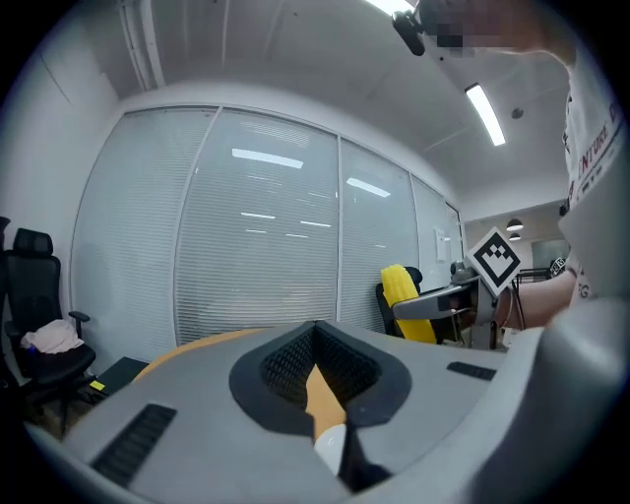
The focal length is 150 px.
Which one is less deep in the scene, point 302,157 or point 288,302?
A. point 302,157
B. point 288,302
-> B. point 288,302
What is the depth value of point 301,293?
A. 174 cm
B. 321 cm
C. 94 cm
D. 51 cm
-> C. 94 cm
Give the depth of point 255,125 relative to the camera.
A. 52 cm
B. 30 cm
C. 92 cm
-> C. 92 cm
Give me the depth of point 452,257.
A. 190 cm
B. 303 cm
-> A. 190 cm
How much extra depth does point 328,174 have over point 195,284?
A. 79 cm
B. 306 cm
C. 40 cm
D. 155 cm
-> C. 40 cm
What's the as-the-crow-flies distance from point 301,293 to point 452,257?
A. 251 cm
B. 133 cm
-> A. 251 cm
